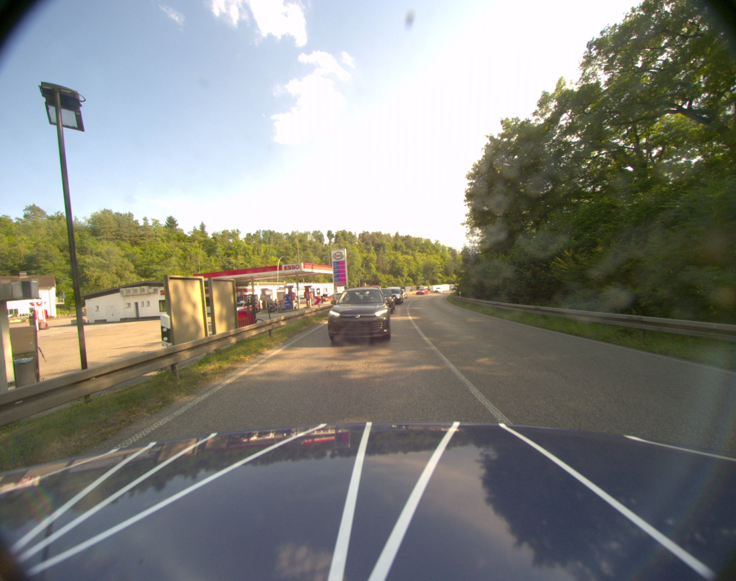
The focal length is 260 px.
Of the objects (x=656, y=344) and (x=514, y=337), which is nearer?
(x=656, y=344)

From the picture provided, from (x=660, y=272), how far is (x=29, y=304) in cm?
1626

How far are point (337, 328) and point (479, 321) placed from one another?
859 centimetres

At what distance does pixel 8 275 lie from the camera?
62.4 meters

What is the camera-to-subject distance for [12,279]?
51.8 m

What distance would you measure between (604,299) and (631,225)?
8288 mm

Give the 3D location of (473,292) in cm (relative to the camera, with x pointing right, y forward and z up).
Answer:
(901, 2238, 9)

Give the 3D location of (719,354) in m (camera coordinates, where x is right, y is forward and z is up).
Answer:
(6.79, 5.01, -1.19)

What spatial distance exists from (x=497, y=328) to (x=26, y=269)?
106 m

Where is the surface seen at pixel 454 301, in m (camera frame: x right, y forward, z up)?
(8.89, 27.17, -0.91)

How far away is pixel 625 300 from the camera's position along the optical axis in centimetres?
850

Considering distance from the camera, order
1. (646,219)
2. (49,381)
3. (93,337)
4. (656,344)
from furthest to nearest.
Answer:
1. (93,337)
2. (646,219)
3. (49,381)
4. (656,344)

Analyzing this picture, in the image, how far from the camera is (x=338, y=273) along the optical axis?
31055 millimetres

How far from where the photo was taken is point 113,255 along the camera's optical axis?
62599 millimetres

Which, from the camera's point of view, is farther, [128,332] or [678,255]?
[128,332]

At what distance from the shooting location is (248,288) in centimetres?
4202

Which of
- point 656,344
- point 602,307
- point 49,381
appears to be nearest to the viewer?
point 656,344

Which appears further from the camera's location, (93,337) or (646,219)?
(93,337)

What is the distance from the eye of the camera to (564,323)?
30.7 ft

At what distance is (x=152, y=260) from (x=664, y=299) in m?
103

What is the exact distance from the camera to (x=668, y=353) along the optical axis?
553cm

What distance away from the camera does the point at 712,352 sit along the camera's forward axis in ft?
17.2

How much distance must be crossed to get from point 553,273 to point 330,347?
11.7 m
